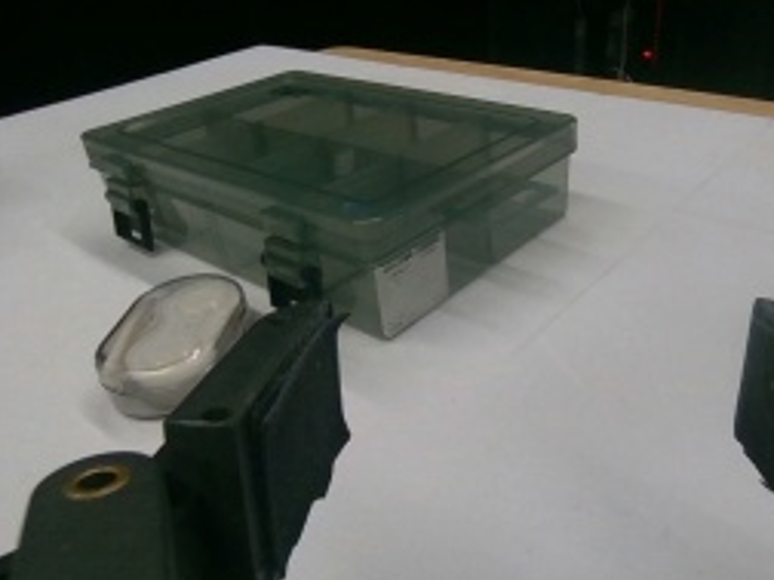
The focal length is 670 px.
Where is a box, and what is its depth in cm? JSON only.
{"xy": [277, 188], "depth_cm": 24.1}
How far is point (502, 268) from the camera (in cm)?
28.1
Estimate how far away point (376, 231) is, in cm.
21.8
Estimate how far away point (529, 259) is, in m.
0.287
